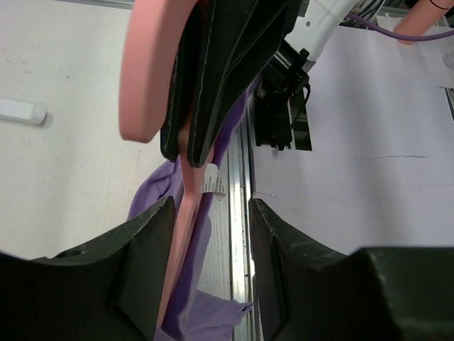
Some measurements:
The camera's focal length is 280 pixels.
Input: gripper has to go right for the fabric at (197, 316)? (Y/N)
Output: N
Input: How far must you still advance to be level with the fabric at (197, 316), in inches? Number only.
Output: 0.3
